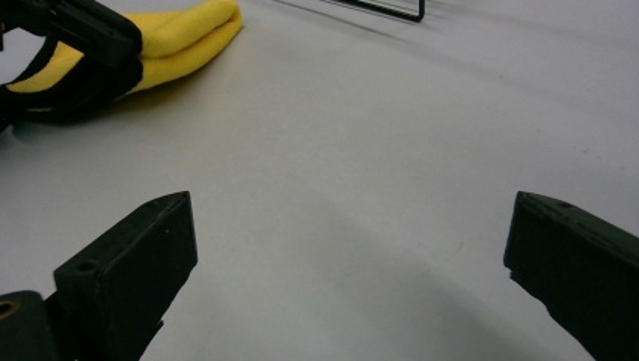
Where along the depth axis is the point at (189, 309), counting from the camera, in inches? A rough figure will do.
~6 in.
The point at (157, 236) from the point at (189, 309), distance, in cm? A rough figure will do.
~9 cm.
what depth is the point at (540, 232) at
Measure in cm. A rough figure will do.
~8 cm.
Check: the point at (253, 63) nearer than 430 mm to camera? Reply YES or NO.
YES.
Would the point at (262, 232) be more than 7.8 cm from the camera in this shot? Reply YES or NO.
YES.
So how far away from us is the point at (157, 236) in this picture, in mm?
~72 mm.
